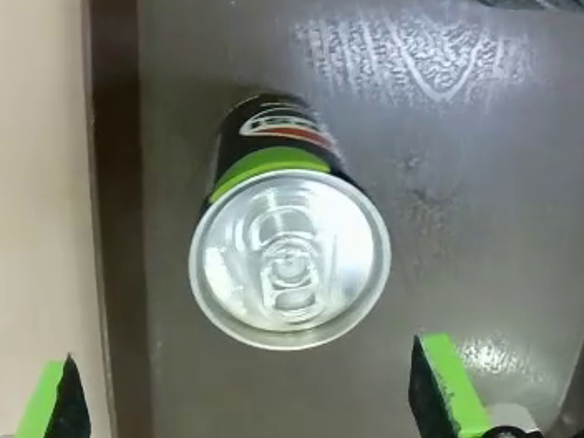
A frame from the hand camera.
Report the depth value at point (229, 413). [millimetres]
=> 322 mm
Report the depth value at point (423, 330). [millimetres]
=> 324 mm
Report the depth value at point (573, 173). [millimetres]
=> 305 mm
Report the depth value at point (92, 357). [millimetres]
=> 296 mm
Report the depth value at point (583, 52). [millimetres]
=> 282 mm
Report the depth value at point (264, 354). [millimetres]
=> 310 mm
